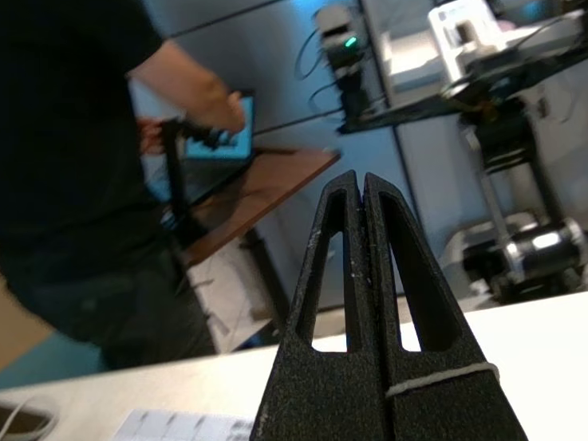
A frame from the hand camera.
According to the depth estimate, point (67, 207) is 0.84 meters from the camera.
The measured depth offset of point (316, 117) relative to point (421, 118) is 0.26 meters.
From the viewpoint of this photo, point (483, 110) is 1.29 meters away.
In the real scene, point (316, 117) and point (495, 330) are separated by 1.18 meters, point to point.
